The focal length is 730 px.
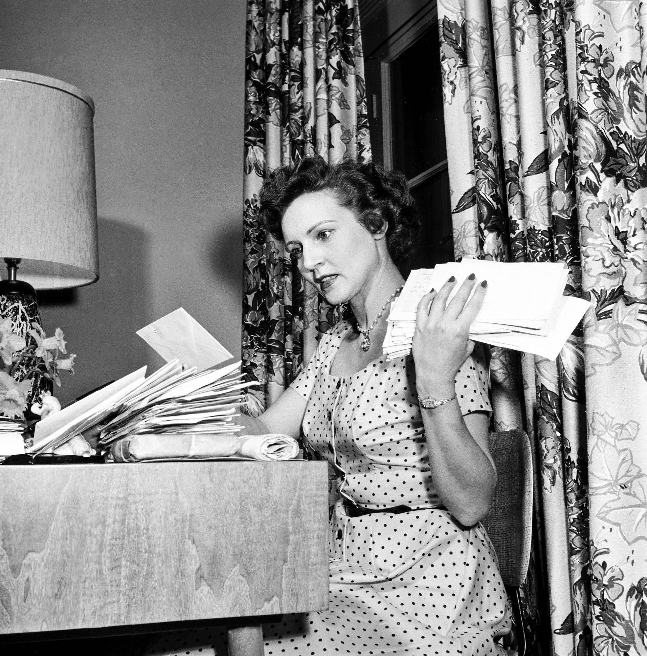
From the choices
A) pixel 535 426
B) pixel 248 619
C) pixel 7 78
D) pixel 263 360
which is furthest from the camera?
pixel 263 360

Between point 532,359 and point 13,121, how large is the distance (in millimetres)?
1253

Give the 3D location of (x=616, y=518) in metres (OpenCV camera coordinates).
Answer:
(0.44, 0.28, 1.09)

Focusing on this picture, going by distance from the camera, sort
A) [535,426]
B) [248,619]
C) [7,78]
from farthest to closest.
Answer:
[7,78]
[535,426]
[248,619]

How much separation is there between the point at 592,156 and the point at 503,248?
345 millimetres

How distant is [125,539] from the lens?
0.66 metres

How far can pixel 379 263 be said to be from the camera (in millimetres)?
1541

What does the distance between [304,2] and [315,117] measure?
0.44m

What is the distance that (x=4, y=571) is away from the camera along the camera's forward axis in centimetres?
62

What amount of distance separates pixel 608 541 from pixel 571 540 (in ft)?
0.42

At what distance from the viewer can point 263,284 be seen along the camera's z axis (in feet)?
8.20

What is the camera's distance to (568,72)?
130cm

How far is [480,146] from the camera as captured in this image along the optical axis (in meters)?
1.52

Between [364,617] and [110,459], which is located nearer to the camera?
[110,459]

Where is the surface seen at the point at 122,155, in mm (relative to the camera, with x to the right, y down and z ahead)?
(-717, -614, 2605)

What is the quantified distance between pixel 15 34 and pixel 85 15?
0.25 metres

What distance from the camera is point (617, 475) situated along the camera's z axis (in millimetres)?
1099

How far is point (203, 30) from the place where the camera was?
110 inches

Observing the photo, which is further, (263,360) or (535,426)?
(263,360)

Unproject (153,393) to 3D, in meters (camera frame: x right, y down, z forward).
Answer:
(-0.19, 0.07, 0.80)

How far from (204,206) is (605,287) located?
1.83 metres

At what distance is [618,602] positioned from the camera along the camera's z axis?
1.08 m

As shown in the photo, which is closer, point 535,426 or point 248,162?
point 535,426
